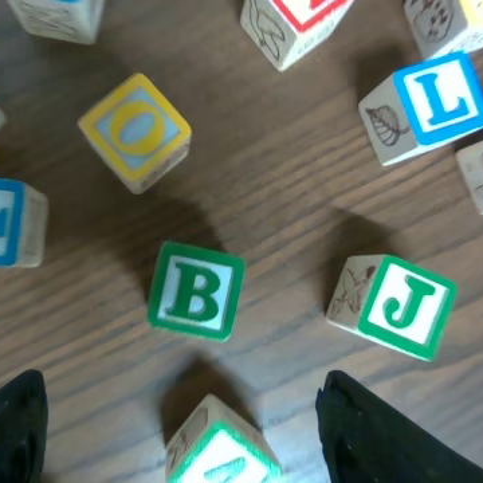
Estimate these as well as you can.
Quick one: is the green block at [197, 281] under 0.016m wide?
nope
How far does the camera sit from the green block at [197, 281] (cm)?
15.2cm, roughly.
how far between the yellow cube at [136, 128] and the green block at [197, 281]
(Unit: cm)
approx 5.8cm
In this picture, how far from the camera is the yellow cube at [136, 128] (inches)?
Depth: 6.1in.
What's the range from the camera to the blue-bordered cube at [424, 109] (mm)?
Looks like 160mm.
